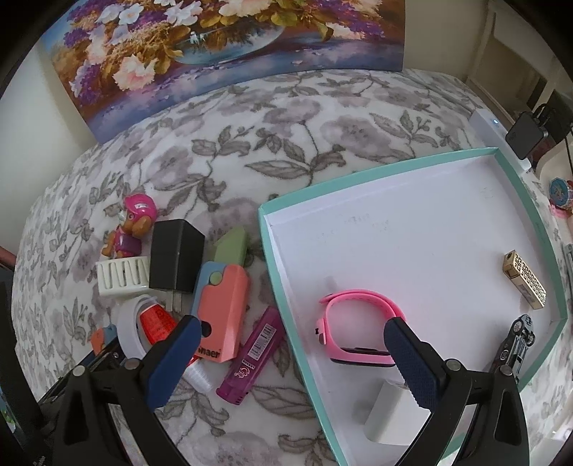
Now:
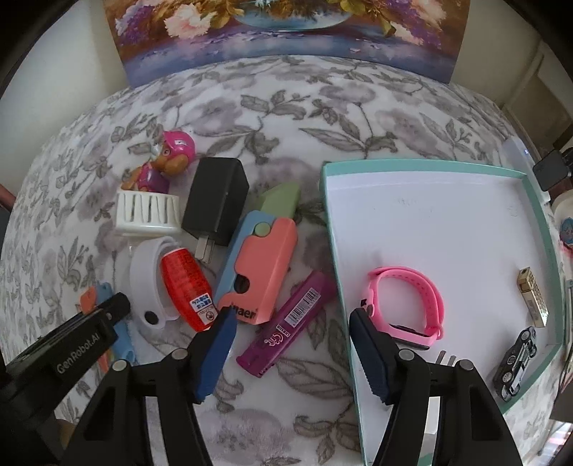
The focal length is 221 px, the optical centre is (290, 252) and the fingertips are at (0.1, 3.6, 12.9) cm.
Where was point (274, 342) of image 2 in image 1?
[242, 374]
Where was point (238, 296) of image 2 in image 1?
[204, 340]
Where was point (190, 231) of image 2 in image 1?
[158, 289]
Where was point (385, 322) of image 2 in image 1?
[338, 348]
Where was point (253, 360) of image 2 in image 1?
[229, 391]
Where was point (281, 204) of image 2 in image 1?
[230, 251]
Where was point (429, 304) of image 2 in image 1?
[388, 321]
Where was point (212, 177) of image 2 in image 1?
[165, 241]
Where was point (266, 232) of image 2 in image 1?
[219, 280]
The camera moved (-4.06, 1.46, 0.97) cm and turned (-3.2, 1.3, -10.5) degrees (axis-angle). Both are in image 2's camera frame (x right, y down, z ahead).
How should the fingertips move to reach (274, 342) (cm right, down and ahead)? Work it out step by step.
In image 1: (242, 374)
Lens distortion: too large to triangulate
Depth by eye ≈ 12.9 cm
Right of the camera ≈ -1.0 cm
Down from the camera ≈ 5.6 cm
Offset = (right, down, depth) − fingertips = (-1.0, 5.6, 12.9) − (0.1, 3.6, 12.9) = (-1.1, 2.0, 0.0) cm
Between the fingers? no
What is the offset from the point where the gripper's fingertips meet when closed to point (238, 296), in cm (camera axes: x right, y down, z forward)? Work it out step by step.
In image 1: (204, 340)
Lens distortion: too large to triangulate
Depth by eye ≈ 12.7 cm
Right of the camera = (x − centre x) × depth / focal length = (238 − 290) × 12.7 / 221 = -3.0 cm
Down from the camera = (y − centre y) × depth / focal length = (296 − 252) × 12.7 / 221 = 2.5 cm
Offset = (right, down, depth) − fingertips = (-3.0, 2.5, 12.7) − (0.1, 3.6, 12.9) = (-3.1, -1.1, -0.2) cm
Between the fingers? maybe
